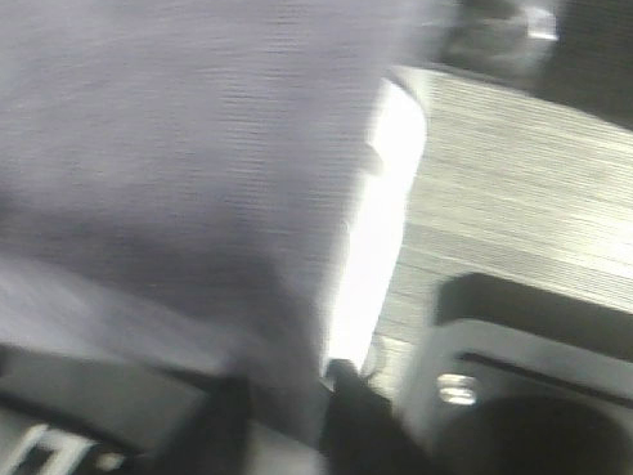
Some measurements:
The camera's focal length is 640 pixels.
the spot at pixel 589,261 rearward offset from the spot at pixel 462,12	818 mm
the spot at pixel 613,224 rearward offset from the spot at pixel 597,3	790 mm
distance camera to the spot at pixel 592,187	953 mm
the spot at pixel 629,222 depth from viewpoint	967 mm
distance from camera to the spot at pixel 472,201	993 mm
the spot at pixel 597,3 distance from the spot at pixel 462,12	36 mm
